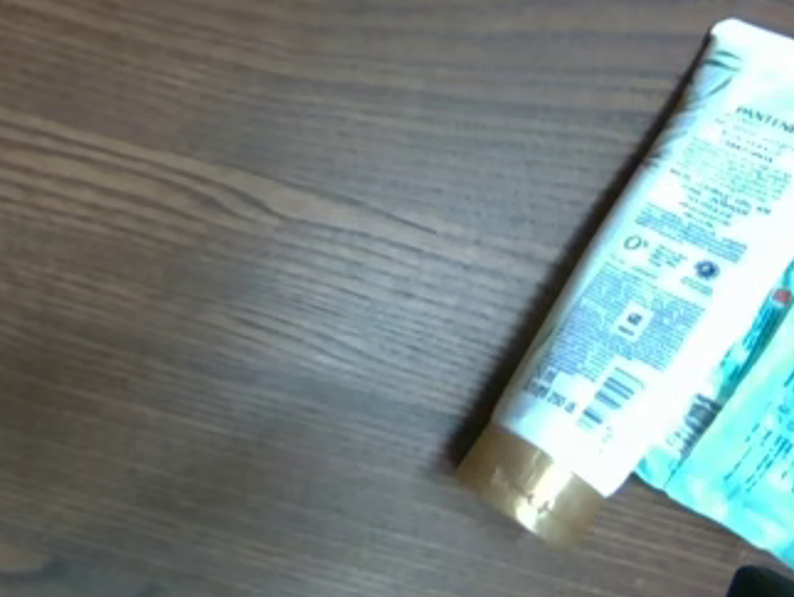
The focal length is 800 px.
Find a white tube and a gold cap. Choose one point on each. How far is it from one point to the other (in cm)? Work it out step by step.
White tube: at (785, 119), depth: about 28.8 cm
Gold cap: at (511, 472), depth: about 27.7 cm
Difference in the image plane: about 16.3 cm
Depth difference = 28.8 - 27.7 = 1.1 cm
Straight-line distance = sqrt(difference in the image plane^2 + depth difference^2) = sqrt(16.3^2 + 1.1^2) = 16.3 cm
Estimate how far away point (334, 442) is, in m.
0.31
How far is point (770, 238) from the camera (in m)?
0.28
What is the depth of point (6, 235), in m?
0.31
